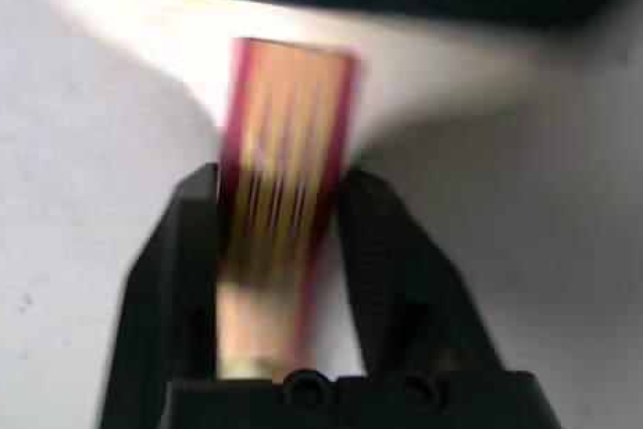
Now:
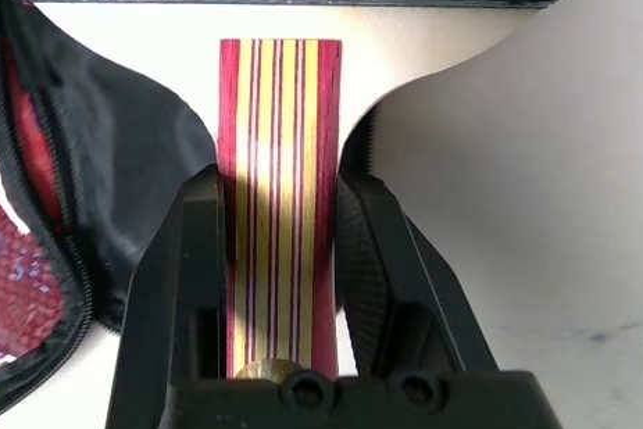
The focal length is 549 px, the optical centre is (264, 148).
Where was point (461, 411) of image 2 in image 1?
on the gripper
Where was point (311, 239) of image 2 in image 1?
moved
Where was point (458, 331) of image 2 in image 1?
on the gripper
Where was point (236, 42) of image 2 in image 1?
moved
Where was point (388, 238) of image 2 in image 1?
on the gripper
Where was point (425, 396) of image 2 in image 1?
on the gripper
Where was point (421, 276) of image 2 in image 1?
on the gripper
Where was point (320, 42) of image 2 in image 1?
moved
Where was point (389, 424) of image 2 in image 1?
on the gripper
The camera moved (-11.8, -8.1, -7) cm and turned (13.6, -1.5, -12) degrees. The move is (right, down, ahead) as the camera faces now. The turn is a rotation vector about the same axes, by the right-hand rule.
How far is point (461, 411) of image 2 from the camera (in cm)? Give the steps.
Match in image 1: it moves with the camera, so can't triangulate
Depth by eye ≈ 6.2 cm
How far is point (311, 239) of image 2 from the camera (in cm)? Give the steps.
Match in image 1: it moved, so can't triangulate
Depth by eye ≈ 12.4 cm
